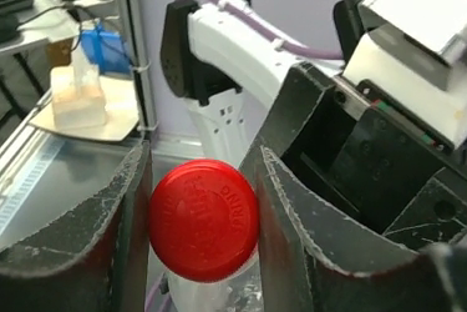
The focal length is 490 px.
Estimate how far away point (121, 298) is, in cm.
8.9
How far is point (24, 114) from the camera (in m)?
2.100
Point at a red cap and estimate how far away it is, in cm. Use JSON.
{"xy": [204, 205], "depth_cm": 12.9}
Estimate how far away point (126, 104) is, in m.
1.022
